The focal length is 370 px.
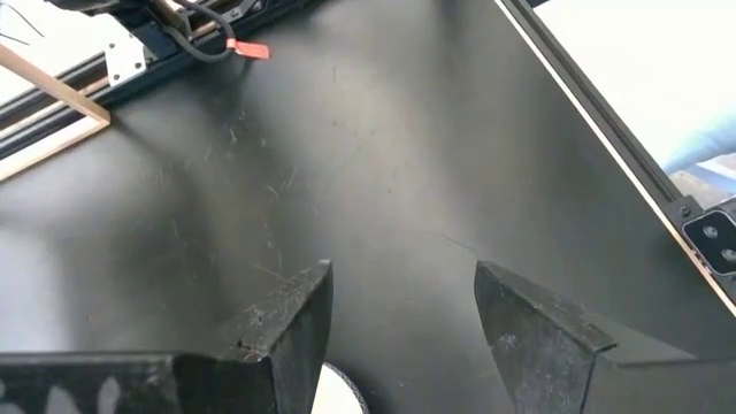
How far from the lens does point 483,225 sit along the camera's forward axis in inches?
12.70

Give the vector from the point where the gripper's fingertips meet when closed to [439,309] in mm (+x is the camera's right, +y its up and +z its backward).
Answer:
(47, -63, -200)

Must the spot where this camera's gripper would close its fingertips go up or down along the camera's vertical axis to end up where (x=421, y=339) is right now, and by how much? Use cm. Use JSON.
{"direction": "down", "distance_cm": 8.7}

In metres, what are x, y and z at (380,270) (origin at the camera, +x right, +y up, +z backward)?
(0.008, -0.053, -0.330)

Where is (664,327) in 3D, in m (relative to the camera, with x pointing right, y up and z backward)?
(0.217, -0.086, -0.273)

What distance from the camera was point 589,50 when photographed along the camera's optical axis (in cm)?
35.1

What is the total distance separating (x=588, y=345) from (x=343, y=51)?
0.411 meters

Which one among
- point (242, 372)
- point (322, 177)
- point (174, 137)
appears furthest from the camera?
point (174, 137)

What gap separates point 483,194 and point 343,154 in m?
0.141

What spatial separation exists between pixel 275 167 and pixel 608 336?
358 mm

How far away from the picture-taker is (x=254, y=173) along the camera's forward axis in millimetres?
389

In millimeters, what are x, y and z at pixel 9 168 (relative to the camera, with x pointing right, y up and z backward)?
(-450, 53, -459)

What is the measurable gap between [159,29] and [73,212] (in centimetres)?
23.2

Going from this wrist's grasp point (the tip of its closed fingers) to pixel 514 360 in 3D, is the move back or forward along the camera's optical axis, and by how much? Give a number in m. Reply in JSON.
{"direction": "back", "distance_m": 0.027}

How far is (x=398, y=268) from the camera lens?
0.327 m

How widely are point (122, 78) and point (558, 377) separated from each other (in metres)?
0.543

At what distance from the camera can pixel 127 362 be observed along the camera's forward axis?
0.035 metres

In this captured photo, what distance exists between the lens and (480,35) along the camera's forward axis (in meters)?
0.381

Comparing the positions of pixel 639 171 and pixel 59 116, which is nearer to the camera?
pixel 639 171

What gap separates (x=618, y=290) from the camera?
28.6cm

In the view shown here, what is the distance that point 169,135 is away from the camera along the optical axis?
43.0cm

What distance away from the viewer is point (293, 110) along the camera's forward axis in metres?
0.402

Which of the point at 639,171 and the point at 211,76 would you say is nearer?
the point at 639,171

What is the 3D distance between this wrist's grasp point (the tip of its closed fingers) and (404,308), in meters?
0.217

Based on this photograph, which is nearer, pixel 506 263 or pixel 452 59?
pixel 506 263

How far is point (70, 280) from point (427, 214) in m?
0.387

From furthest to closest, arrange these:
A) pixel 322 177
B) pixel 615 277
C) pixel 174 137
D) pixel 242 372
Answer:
pixel 174 137 → pixel 322 177 → pixel 615 277 → pixel 242 372
